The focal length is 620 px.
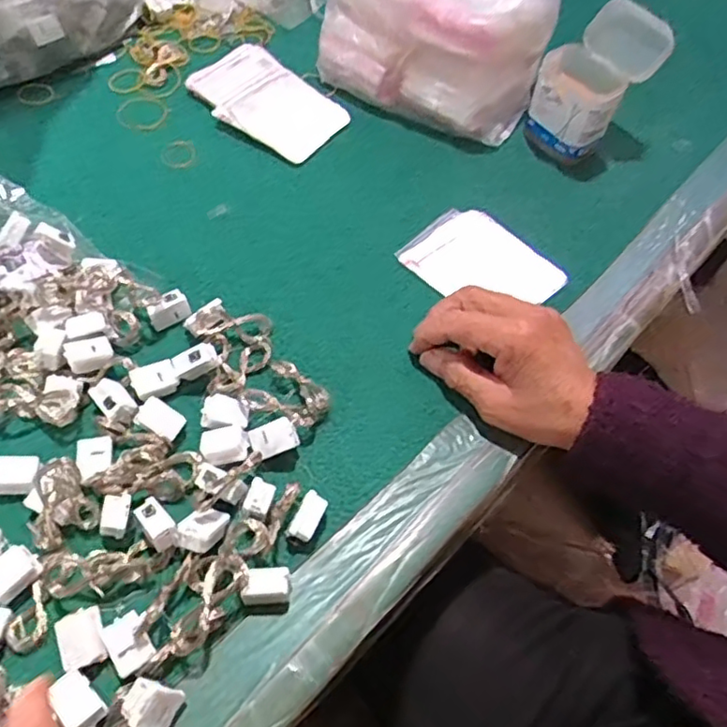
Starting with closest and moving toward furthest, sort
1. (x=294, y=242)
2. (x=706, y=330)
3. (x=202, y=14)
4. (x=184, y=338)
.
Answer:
(x=184, y=338), (x=294, y=242), (x=202, y=14), (x=706, y=330)

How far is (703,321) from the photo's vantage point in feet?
3.884

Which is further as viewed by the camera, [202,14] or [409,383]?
[202,14]

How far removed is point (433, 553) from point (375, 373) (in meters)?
0.123

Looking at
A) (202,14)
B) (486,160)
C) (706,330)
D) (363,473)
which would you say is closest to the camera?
(363,473)

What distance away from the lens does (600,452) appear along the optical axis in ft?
1.215

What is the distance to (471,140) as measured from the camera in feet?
1.787

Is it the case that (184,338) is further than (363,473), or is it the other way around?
(184,338)

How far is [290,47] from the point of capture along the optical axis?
62.1 cm

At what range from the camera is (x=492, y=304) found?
0.406m

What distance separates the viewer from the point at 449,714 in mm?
414

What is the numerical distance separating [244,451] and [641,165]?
0.424 metres

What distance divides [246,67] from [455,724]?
56.3cm

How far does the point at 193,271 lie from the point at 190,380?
0.098 metres

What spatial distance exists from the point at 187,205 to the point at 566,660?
0.431 meters

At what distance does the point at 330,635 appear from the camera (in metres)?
0.339

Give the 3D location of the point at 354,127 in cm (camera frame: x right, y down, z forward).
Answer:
(-0.8, -21.0, 55.5)

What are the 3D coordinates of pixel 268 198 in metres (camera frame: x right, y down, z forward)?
(-0.078, -0.135, 0.506)

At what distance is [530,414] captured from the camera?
0.379 m

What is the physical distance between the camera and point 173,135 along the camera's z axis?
0.538m

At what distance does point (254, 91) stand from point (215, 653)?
1.449 feet

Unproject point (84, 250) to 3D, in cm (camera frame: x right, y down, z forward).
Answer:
(-19.7, -8.0, 43.6)
